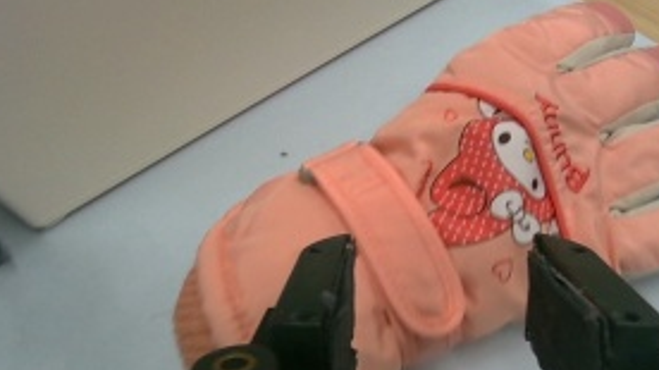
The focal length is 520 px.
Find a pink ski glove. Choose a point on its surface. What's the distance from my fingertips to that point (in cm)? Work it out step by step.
Where the fingertips would meet: pixel (438, 278), depth ~ 11.2 cm
Pink ski glove: pixel (526, 151), depth ~ 16.5 cm
Forward = object depth - fingertip depth = 16.5 - 11.2 = 5.3 cm
Right of the fingertips ~ 3.2 cm
Down from the fingertips ~ -3.7 cm
Total distance = sqrt(forward**2 + right**2 + down**2) = sqrt(5.3**2 + 3.2**2 + (-3.7)**2) = 7.2 cm
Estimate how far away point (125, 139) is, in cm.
21.9
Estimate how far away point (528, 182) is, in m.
0.163
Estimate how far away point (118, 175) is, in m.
0.227
